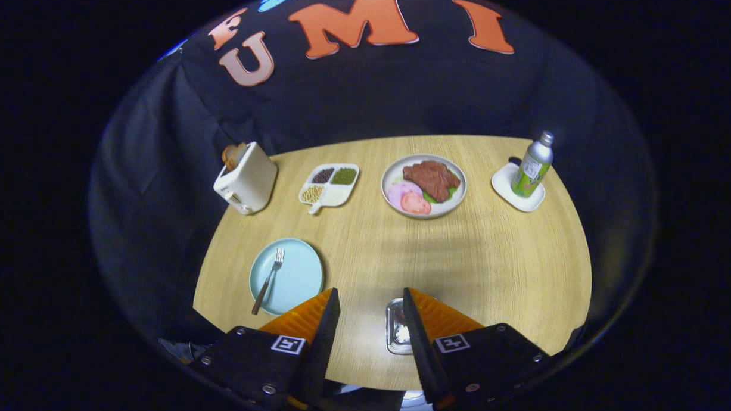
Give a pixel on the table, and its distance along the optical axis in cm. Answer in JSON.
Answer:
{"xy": [491, 259], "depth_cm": 29.9}

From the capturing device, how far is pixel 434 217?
1.292 feet

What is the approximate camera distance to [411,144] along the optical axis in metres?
0.592

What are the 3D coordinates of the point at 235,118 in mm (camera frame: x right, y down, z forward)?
(-626, -483, 692)

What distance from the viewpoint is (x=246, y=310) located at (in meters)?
0.349

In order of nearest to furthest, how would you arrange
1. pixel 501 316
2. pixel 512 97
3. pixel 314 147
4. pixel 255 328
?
pixel 501 316 < pixel 255 328 < pixel 512 97 < pixel 314 147

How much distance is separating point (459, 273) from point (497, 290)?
86mm

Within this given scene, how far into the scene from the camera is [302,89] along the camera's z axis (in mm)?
549

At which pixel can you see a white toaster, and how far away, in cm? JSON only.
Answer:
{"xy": [246, 177], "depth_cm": 47.5}

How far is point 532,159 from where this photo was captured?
26.4cm

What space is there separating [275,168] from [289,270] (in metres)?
0.444

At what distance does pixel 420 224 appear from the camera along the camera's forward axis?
39.4 centimetres

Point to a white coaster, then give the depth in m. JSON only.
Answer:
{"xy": [509, 190], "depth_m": 0.374}

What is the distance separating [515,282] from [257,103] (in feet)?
3.408

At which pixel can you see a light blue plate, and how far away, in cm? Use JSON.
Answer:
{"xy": [301, 277], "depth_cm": 37.4}

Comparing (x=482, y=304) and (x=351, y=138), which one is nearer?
(x=482, y=304)

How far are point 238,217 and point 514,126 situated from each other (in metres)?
1.064

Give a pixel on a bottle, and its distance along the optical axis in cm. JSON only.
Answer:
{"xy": [533, 165], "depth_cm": 26.8}

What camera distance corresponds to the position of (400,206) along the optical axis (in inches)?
16.60

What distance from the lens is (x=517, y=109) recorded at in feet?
1.445

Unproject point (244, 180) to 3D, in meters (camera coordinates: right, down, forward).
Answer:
(-0.337, -0.084, 0.468)

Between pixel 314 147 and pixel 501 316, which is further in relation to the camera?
pixel 314 147

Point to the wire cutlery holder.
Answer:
[395, 324]
